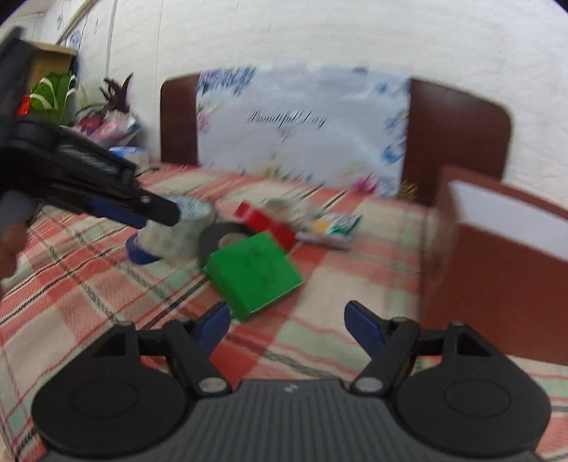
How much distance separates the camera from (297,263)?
271mm

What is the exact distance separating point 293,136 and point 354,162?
0.129 m

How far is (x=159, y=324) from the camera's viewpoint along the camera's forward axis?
18.6 centimetres

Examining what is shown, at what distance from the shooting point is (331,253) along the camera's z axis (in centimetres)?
29.0

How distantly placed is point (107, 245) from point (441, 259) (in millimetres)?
367

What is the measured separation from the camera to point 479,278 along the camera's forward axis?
141mm

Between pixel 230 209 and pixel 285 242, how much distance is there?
5.88 inches

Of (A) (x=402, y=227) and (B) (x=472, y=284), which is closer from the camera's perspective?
(B) (x=472, y=284)

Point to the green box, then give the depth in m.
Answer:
(252,274), 0.208 m

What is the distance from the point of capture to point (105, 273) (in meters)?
0.234

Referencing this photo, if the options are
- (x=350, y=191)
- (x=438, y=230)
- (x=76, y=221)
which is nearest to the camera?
(x=438, y=230)

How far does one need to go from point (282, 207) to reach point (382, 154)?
24.2cm

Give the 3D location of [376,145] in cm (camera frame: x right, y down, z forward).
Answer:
(15.5, -17.9, 43.3)

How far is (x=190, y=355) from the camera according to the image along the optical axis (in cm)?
6.8

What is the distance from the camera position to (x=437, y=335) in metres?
0.082

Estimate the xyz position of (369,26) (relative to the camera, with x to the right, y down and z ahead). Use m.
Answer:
(0.147, -0.405, 0.347)

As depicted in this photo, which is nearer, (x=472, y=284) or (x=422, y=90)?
(x=472, y=284)

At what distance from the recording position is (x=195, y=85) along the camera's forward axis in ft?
1.720
